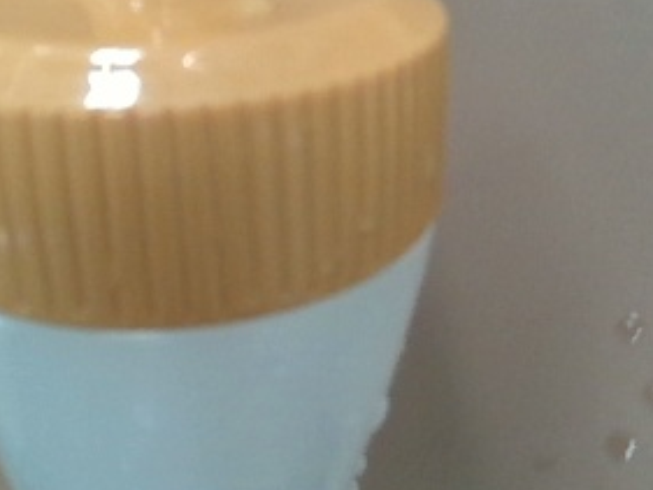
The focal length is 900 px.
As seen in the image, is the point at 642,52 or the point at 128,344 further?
the point at 642,52

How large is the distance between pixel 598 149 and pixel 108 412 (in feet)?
0.95

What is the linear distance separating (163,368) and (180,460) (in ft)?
0.05

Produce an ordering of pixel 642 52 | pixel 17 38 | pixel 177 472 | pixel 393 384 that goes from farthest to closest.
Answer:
pixel 393 384
pixel 642 52
pixel 177 472
pixel 17 38

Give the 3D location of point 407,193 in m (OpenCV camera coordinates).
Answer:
(0.010, -0.006, 0.111)

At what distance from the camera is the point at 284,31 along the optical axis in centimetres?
9.7

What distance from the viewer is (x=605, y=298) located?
36.9cm

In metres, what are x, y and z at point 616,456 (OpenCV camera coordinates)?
(0.121, 0.088, 0.380)

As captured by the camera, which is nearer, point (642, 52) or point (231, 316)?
point (231, 316)

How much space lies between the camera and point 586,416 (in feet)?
1.25

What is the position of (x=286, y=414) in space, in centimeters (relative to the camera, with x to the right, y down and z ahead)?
(-0.5, 2.2, 11.5)

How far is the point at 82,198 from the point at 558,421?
0.33m

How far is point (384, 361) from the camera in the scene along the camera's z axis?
0.29 metres

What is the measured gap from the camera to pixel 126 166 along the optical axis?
0.09 meters

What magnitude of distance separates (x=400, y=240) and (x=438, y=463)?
1.016 ft

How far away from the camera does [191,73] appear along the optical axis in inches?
3.58

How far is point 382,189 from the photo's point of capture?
10.5 cm

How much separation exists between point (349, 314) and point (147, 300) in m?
0.03

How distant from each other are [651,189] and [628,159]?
15mm

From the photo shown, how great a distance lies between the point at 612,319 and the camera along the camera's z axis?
0.37m

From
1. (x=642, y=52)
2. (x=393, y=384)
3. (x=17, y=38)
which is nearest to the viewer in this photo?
(x=17, y=38)

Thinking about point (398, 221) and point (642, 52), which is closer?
point (398, 221)

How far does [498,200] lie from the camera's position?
1.223 feet
